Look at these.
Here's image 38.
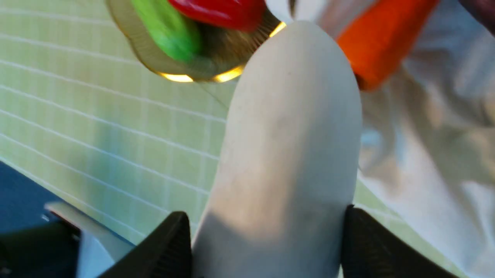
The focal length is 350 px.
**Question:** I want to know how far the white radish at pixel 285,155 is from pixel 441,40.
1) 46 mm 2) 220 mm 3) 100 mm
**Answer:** 2)

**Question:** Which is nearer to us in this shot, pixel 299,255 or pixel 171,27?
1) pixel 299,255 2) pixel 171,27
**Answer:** 1)

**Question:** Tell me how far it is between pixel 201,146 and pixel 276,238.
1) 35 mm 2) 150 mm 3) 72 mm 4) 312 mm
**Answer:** 4)

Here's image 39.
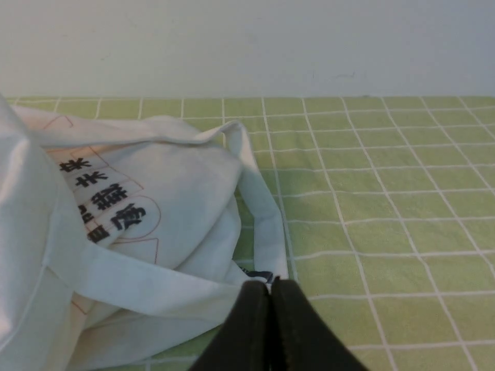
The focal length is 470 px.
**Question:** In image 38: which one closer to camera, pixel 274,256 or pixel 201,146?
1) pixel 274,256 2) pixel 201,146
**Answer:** 1)

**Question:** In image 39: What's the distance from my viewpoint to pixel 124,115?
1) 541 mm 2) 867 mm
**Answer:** 1)

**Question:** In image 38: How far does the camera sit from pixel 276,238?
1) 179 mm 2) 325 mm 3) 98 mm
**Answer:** 3)

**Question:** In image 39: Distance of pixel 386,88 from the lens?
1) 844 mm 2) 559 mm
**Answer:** 2)

